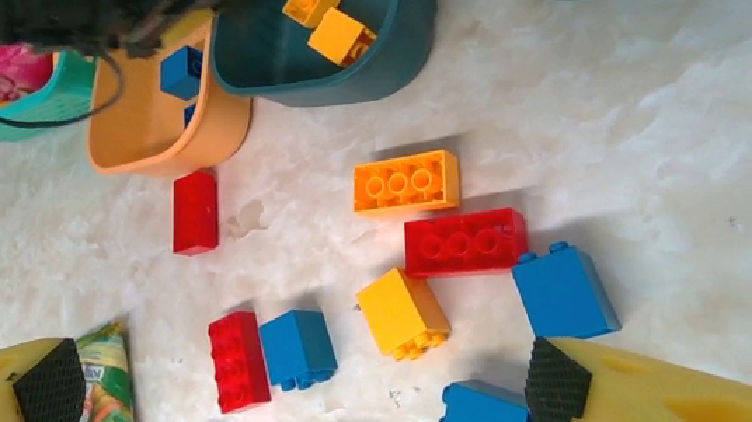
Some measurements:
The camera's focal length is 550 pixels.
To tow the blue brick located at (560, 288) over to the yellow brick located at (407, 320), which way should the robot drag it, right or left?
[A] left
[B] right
[A]
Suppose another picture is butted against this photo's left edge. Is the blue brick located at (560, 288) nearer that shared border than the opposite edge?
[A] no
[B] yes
[A]
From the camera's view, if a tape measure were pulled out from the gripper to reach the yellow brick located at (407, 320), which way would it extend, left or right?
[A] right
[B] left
[A]
